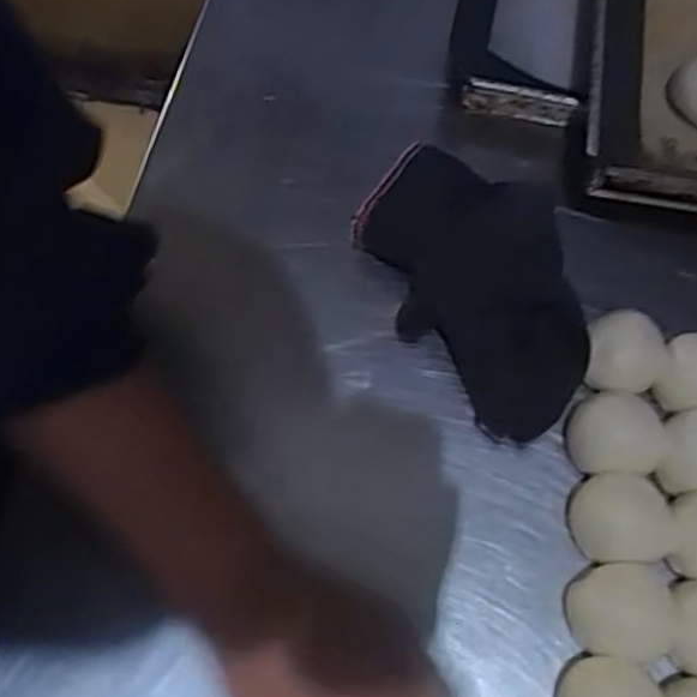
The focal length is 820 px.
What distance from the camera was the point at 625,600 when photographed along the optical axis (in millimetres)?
356

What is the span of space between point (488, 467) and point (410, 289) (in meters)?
0.100

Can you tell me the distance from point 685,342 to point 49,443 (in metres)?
0.288

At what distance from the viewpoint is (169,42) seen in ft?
4.345

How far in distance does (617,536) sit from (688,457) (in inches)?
1.93

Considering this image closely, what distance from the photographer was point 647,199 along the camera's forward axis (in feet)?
1.333

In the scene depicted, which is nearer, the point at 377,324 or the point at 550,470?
the point at 550,470

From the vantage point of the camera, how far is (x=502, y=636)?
36.1 cm

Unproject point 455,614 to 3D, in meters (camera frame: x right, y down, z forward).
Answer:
(0.048, 0.120, 0.368)

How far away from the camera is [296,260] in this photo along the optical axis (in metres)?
0.426

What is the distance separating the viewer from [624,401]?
38.1 cm

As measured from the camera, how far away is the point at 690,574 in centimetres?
35.5

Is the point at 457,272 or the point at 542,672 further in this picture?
the point at 457,272

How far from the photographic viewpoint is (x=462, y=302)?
40.9 cm

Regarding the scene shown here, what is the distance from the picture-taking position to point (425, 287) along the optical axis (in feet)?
1.384

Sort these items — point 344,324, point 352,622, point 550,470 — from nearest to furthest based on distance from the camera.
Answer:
point 352,622 < point 550,470 < point 344,324

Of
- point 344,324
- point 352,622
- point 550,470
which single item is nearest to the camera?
point 352,622

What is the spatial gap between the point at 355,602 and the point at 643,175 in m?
0.240

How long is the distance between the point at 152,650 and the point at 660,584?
223 millimetres

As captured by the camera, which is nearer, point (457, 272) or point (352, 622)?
point (352, 622)

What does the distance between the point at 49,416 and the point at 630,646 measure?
0.258 metres

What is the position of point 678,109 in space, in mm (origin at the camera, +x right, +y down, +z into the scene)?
(172, -125, 425)

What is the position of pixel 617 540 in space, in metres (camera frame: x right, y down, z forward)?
(0.120, 0.086, 0.365)
